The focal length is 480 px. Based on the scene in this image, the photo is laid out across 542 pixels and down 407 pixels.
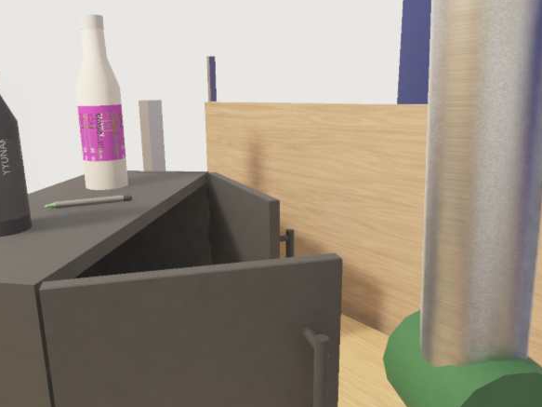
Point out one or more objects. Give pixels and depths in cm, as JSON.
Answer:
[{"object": "pen", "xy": [90, 201], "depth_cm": 56.9}, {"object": "bottle", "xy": [99, 112], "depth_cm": 63.7}]

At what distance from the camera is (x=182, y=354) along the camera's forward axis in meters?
0.37

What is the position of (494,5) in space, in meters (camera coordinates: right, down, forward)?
(0.088, -0.079, 0.203)

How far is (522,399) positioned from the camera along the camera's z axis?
0.23 metres

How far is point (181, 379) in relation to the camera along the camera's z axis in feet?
1.23

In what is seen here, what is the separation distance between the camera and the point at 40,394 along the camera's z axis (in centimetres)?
35.6

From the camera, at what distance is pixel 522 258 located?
228mm

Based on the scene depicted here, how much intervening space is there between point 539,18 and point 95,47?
0.56 m

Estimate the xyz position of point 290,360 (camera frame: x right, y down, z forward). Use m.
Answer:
(0.015, 0.130, 0.399)

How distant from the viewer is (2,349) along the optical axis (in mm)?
351

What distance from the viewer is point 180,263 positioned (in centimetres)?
82.4

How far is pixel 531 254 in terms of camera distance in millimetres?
231
